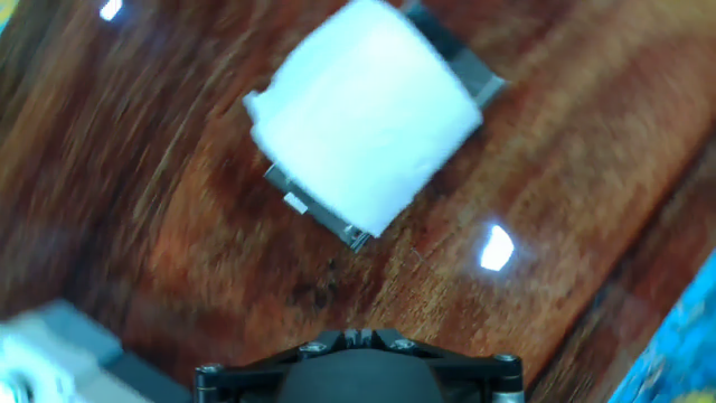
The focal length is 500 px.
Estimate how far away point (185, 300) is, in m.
0.448
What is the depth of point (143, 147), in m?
0.436
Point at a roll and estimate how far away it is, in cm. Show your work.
Pixel: (364, 112)
Endpoints: (295, 183), (431, 47)
Apparent size = √((431 - 295)² + (183 - 47)²) = 192 px
Real size ≈ 11.4 cm
Depth = focal length × real size / apparent size = 500 × 11.4 / 192 = 29.7 cm
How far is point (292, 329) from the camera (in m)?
0.445
